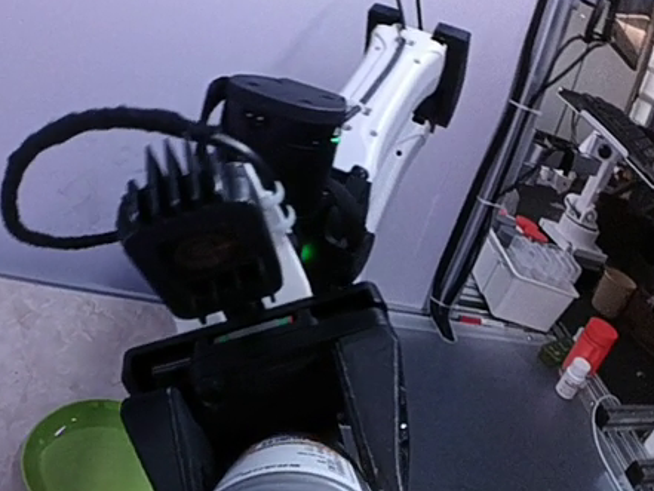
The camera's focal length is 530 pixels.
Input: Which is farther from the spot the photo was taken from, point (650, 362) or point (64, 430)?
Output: point (650, 362)
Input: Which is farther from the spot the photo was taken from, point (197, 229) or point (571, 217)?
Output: point (571, 217)
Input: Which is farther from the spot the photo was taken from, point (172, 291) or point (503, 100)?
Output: point (503, 100)
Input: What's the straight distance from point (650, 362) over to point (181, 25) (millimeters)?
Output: 3066
